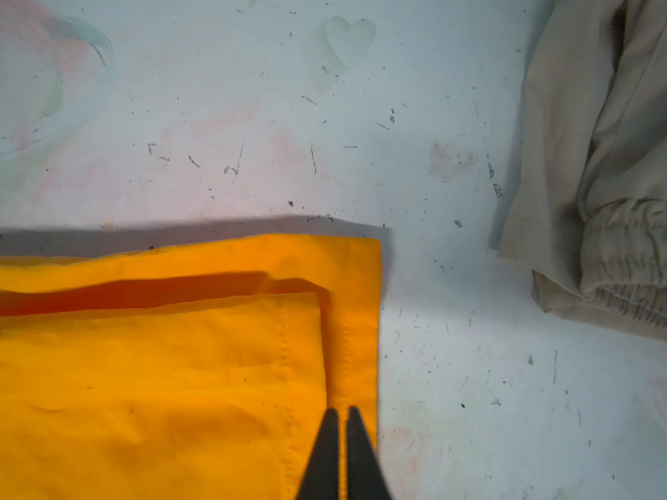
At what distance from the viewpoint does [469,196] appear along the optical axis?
0.18 metres

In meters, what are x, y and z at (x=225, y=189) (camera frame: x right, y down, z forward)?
(-0.070, -0.036, 0.186)

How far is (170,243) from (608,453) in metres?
0.30

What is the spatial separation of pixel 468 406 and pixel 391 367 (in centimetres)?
5.2

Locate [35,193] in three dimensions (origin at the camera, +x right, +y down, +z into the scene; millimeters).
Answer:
(-196, -35, 189)

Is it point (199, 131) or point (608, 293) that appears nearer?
point (608, 293)

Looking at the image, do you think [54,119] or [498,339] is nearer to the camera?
[498,339]

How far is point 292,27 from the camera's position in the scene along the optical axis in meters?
0.19

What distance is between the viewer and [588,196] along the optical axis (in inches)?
6.28

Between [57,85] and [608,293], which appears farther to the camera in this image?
[57,85]

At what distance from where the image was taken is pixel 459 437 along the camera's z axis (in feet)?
0.55

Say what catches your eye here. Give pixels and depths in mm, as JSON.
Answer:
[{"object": "orange shorts", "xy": [126, 390], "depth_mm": 151}, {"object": "beige shorts", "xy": [632, 151], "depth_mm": 153}]

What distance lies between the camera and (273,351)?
0.492 feet

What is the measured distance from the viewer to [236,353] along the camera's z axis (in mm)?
150

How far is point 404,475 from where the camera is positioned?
166 mm

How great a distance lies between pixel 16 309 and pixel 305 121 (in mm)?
203

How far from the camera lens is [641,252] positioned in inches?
5.40

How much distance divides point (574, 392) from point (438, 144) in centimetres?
16.6
